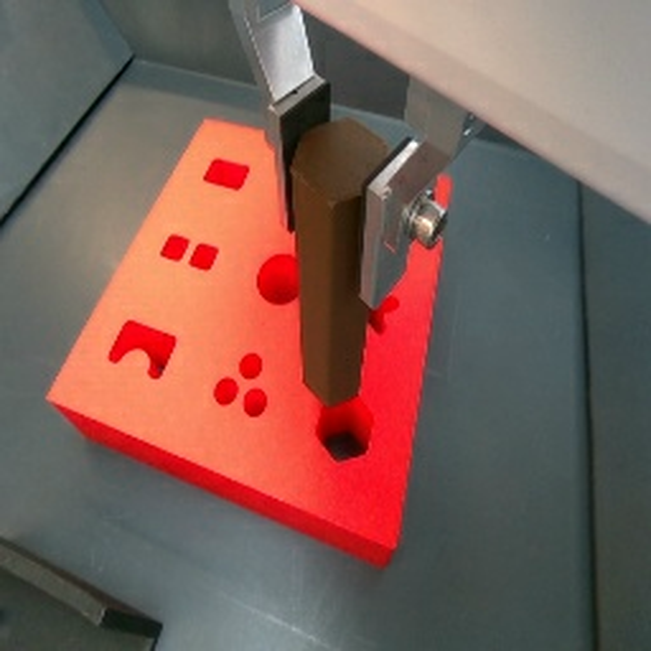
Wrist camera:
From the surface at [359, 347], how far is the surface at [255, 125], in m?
About 0.336 metres, straight-line.

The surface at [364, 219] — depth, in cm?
11.7 centimetres.

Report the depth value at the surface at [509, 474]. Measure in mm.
That's 279 millimetres.

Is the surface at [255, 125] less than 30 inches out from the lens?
Yes.

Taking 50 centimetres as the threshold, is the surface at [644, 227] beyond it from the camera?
No.

